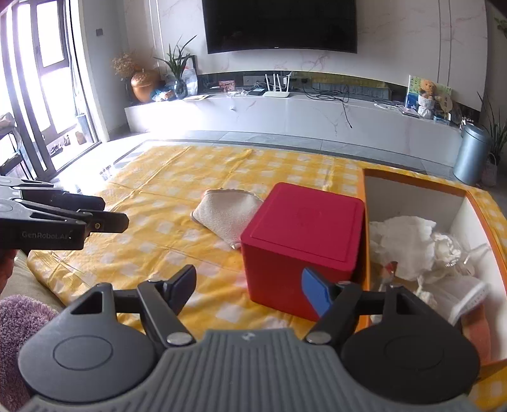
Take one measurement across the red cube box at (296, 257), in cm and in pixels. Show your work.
Physical span ≈ 15.2 cm
Endpoints: (285, 312), (311, 188)
Apparent span = √((311 − 285)² + (312 − 188)²) = 127 px
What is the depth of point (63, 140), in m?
2.370
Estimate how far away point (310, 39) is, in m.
1.341
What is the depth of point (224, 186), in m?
0.501
